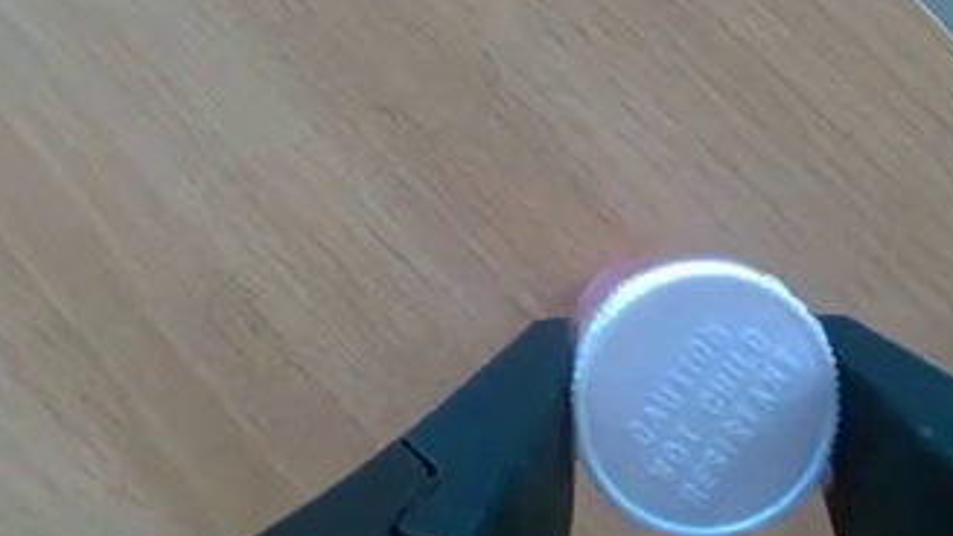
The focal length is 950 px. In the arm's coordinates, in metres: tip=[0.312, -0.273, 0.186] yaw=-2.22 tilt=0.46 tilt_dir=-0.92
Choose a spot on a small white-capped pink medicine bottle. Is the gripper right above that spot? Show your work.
Small white-capped pink medicine bottle: at (706, 400)
Where the gripper would land: (707, 355)
Offset right in the picture ≈ -0.003 m
Offset up in the picture ≈ -0.002 m
Picture right, in the arm's axes = (cos(yaw), sin(yaw)) = (cos(-2.22), sin(-2.22)) = (-0.605, -0.797)
Picture up, in the arm's axes = (-sin(yaw), cos(yaw)) = (0.797, -0.605)
Move = offset right × picture right + offset up × picture up = -0.003 × (-0.605, -0.797) + (-0.002) × (0.797, -0.605) = (0.000, 0.004) m
New position = tip + move = (0.312, -0.273) + (0.000, 0.004) = (0.312, -0.269) m
Length of the move = √(0.000² + 0.004²) = 0.004 m
Lined up (within 0.02 m)? 0.004 < 0.02, so yes
